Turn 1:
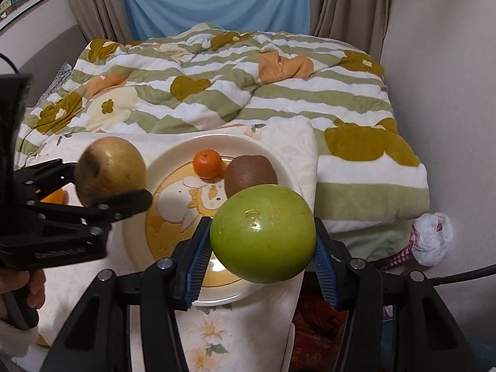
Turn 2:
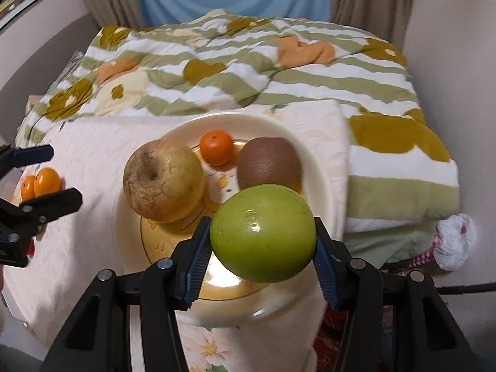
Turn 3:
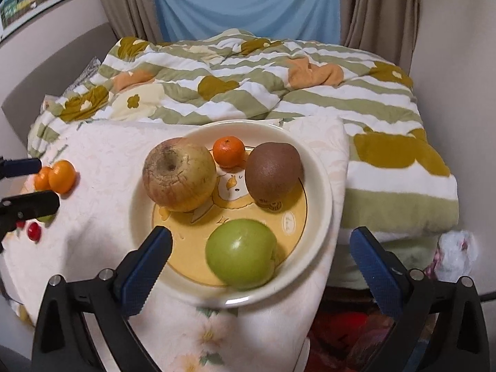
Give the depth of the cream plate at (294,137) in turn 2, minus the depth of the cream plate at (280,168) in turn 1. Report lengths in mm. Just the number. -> -42
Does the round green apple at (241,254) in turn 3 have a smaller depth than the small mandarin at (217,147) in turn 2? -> yes
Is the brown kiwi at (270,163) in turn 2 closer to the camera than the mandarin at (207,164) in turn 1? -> yes
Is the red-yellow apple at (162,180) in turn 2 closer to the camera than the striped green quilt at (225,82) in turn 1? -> yes
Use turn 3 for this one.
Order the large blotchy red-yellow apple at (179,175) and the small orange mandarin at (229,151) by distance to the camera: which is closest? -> large blotchy red-yellow apple
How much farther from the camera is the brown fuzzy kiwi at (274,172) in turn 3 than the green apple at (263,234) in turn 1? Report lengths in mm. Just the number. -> 96
